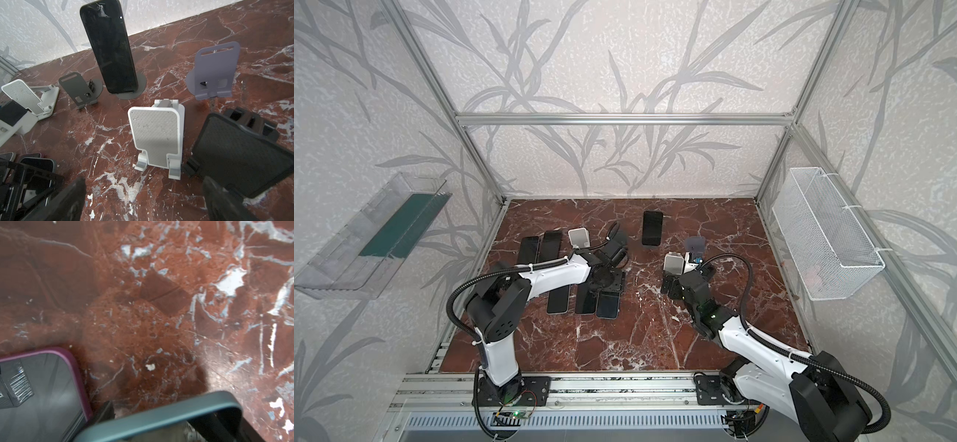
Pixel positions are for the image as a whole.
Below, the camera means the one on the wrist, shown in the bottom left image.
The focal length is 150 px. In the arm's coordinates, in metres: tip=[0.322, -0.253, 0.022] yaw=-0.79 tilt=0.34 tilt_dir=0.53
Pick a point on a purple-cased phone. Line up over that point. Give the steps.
Purple-cased phone: at (33, 398)
Spot straight below the gripper: (165, 398)
Error right in the picture: about -0.085 m
Error up in the picture: about 0.008 m
Picture right, in the arm's axes = (cos(yaw), sin(yaw)) = (cos(-0.79), sin(-0.79)) = (0.704, -0.710)
Picture up, in the arm's axes = (-sin(yaw), cos(yaw)) = (0.710, 0.704)
Move = error right * picture right + error up * picture up = -0.085 * (0.704, -0.710) + 0.008 * (0.710, 0.704) = (-0.054, 0.066) m
Target = tip + move = (0.322, -0.253) + (-0.054, 0.066) = (0.268, -0.187) m
Length of the move = sqrt((-0.054)^2 + 0.066^2) = 0.085 m
Lined up already (within 0.02 m)? 0.085 >= 0.02, so no
